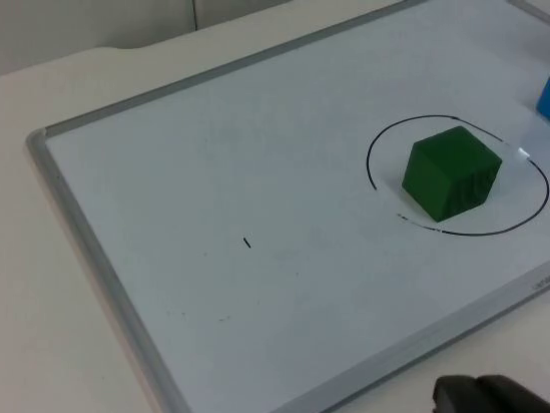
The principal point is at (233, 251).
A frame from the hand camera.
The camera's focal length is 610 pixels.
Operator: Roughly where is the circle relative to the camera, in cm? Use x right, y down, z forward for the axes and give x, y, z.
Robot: [26.4, -7.2, 54.6]
